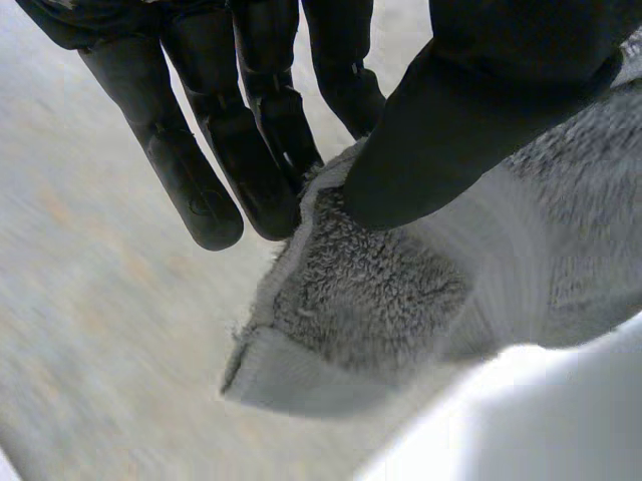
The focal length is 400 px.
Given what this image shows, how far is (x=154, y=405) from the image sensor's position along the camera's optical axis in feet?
1.810

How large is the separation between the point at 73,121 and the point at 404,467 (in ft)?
2.314

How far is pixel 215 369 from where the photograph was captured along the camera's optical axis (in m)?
0.570

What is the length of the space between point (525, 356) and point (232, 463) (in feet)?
1.420

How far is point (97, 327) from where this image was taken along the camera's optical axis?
56.3cm

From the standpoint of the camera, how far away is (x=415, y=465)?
1.606ft

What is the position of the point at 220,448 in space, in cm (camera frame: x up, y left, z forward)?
(-28.9, 14.3, 55.1)

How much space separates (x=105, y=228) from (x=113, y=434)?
0.294 meters

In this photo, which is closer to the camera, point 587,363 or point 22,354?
point 587,363

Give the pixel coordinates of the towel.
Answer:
[370,290]

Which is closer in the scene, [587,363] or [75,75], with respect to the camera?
[587,363]

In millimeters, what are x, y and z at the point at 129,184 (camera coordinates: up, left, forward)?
(92, 298, 608)

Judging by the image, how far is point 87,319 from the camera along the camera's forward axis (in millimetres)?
564

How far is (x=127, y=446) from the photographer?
53.8 centimetres

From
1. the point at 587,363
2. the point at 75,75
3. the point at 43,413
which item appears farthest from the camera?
the point at 75,75

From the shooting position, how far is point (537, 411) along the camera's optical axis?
0.434 m

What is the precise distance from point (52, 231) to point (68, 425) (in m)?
0.277

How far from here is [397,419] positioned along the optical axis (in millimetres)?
588
